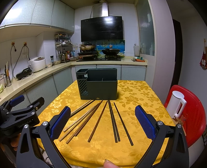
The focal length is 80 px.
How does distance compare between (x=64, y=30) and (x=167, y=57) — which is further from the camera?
(x=64, y=30)

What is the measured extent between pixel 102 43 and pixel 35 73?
1345 mm

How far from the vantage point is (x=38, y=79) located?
601mm

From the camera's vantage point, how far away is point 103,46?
60.40 inches

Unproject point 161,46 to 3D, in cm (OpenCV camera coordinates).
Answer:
(66.1, -43.4, 63.9)

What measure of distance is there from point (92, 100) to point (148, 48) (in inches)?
42.28

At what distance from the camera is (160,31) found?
56.6cm

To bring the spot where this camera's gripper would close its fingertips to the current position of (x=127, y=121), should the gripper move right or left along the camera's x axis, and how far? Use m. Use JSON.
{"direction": "right", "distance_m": 0.102}

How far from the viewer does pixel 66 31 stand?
1269 mm

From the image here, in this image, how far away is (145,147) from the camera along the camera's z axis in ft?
0.559

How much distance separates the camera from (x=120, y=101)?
0.419 metres

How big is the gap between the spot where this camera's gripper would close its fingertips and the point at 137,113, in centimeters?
5.6

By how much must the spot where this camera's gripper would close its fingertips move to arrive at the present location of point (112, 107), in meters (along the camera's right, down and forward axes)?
(0.049, 0.073, 0.254)

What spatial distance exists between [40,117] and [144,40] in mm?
1579

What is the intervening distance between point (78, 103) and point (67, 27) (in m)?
1.582

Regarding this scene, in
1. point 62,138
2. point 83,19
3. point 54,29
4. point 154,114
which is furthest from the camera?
point 83,19

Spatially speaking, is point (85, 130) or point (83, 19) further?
point (83, 19)

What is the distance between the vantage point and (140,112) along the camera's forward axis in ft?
0.306

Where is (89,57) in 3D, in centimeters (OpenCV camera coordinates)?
(-23.5, -50.5, 139.1)

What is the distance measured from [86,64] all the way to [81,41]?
0.663m

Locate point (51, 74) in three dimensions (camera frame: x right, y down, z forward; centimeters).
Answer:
(-61.8, -12.8, 81.4)

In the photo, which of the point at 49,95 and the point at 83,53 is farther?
the point at 83,53

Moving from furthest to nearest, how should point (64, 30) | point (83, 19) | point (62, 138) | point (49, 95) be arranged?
1. point (83, 19)
2. point (64, 30)
3. point (49, 95)
4. point (62, 138)

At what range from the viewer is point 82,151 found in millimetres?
177

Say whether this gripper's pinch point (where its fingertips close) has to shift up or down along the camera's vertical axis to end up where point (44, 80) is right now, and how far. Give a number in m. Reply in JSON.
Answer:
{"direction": "up", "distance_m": 0.079}

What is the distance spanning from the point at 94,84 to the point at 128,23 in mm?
1606

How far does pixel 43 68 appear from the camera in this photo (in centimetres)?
94.3
